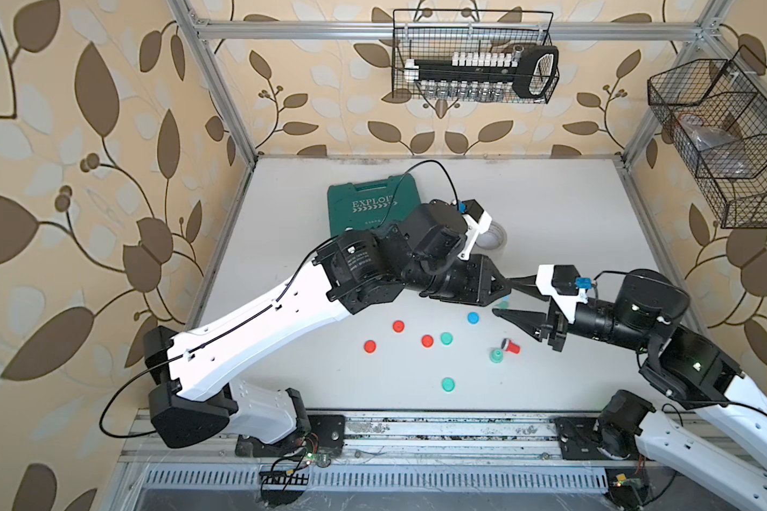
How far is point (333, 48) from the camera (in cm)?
98.3
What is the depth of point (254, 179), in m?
1.210
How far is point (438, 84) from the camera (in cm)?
87.2
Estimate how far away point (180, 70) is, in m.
0.928
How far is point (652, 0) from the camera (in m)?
0.893
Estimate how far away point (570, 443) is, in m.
0.742
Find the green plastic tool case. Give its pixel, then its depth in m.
(360, 202), 1.061 m
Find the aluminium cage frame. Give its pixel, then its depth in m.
(698, 32), 0.919 m
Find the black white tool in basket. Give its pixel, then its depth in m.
(532, 72), 0.853 m
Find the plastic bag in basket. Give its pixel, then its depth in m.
(723, 154), 0.715 m
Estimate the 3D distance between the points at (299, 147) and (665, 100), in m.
0.979
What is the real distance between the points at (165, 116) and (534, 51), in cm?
80.4
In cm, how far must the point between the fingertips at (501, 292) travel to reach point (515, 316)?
4.3
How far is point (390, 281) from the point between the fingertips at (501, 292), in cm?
23.4
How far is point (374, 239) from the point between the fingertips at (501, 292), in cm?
24.1
